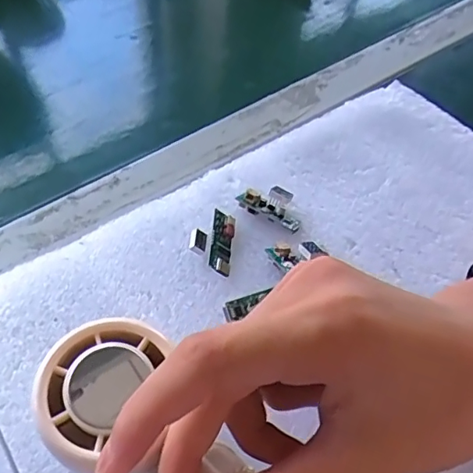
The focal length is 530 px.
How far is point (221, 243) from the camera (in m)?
0.281
